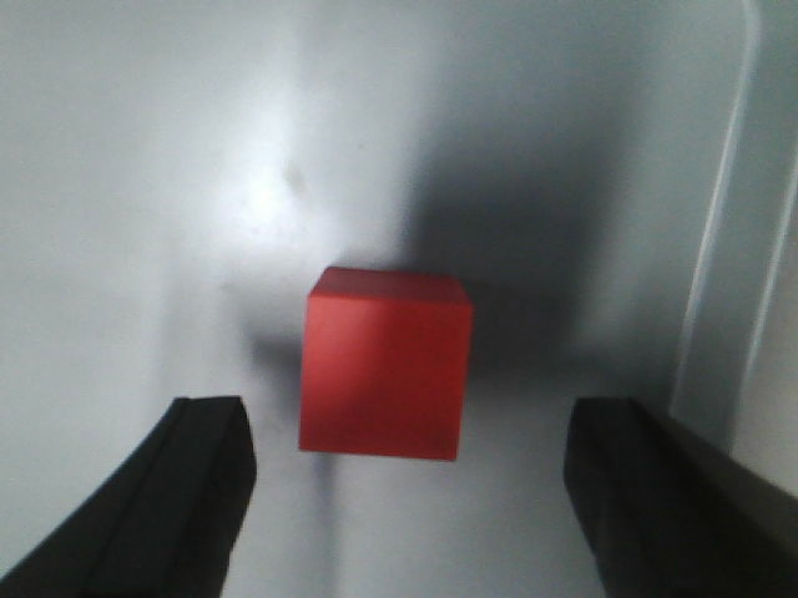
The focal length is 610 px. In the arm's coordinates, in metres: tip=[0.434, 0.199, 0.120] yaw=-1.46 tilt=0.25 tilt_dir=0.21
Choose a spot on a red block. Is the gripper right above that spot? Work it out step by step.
Red block: pixel (387, 333)
Where the gripper would land: (402, 416)
Error right in the image ≈ -0.004 m
Error up in the image ≈ 0.019 m
Image right, in the arm's axes = (cos(yaw), sin(yaw)) = (cos(-1.46), sin(-1.46)) = (0.111, -0.994)
Image up, in the arm's axes = (-sin(yaw), cos(yaw)) = (0.994, 0.111)
Move = error right × image right + error up × image up = -0.004 × (0.111, -0.994) + 0.019 × (0.994, 0.111) = (0.018, 0.006) m
New position = tip + move = (0.434, 0.199) + (0.018, 0.006) = (0.452, 0.205) m
Length of the move = √(0.018² + 0.006²) = 0.019 m
Lined up (within 0.02 m)? 0.019 < 0.02, so yes
